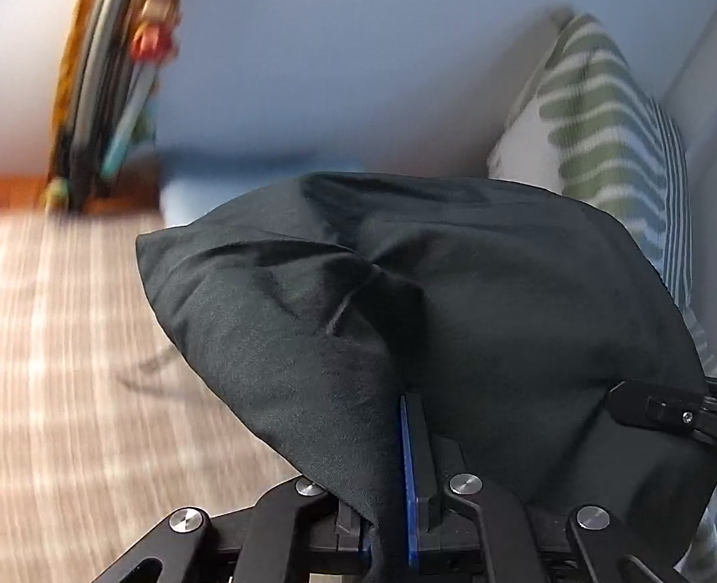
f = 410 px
<question>Taking 3in as the threshold, is the dark pants at (429, 310) beyond it from the camera? Write 1 for yes and 0 for no.</question>
<answer>1</answer>
<question>Let me know the depth of the point at (458, 106). (in inches)</question>
<answer>I'd say 19.8in.</answer>
<question>Please estimate how far the point at (540, 76) lies from the dark pants at (429, 310). (in inches)</question>
<answer>Roughly 20.2in in a straight line.</answer>
